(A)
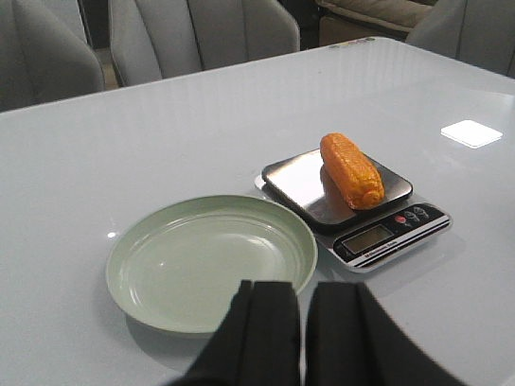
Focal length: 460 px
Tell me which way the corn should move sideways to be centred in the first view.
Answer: left
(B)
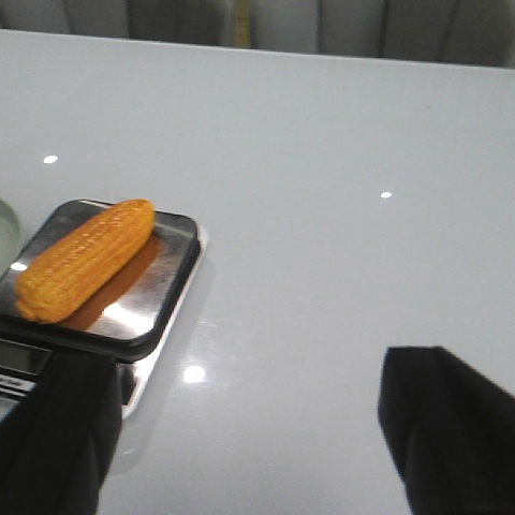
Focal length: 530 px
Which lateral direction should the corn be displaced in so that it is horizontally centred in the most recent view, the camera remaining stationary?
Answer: right
